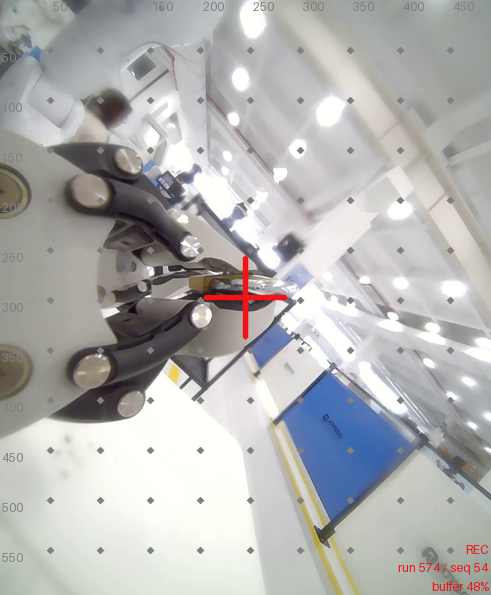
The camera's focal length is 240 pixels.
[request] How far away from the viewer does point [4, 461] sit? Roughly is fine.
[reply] 0.2 m
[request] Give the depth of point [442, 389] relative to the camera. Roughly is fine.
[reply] 4.3 m
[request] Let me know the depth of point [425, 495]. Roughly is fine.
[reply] 1.6 m
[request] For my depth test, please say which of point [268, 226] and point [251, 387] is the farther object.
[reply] Point [268, 226]
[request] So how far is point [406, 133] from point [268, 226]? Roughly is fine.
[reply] 3.4 m
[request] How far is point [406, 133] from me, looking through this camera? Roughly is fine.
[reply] 2.3 m
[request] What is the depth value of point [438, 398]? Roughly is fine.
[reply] 4.4 m
